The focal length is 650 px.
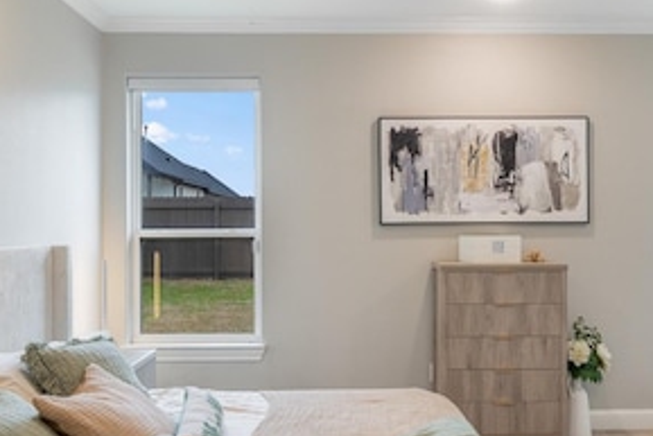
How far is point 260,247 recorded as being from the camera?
424 centimetres

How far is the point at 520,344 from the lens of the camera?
151 inches

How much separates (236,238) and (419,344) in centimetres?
139

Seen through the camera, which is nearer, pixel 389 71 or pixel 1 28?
pixel 1 28

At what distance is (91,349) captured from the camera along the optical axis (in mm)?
2427

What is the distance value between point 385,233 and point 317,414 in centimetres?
175

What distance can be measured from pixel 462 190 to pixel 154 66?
2.15 meters

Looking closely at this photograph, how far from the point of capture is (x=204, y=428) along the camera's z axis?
7.45 feet

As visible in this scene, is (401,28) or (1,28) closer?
(1,28)

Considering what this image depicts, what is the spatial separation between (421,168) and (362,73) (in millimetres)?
729

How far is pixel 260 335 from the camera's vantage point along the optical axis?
13.9 feet

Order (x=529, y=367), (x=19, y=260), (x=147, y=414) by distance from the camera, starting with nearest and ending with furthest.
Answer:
(x=147, y=414), (x=19, y=260), (x=529, y=367)

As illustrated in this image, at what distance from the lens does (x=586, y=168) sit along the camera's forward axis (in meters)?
4.16

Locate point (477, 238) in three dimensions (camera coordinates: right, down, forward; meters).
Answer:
(0.97, 0.13, 4.07)

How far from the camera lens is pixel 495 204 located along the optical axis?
4176 millimetres

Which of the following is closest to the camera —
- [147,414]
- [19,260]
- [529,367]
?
[147,414]

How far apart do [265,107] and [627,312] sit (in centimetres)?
272

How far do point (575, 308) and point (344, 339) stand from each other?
1527 mm

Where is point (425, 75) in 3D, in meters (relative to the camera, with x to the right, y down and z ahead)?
(0.66, -0.93, 4.22)

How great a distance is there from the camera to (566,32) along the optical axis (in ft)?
13.8

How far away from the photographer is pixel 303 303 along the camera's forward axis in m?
4.22

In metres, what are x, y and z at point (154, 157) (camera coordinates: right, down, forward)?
(-1.14, -0.41, 4.39)

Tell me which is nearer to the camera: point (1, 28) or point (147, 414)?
point (147, 414)
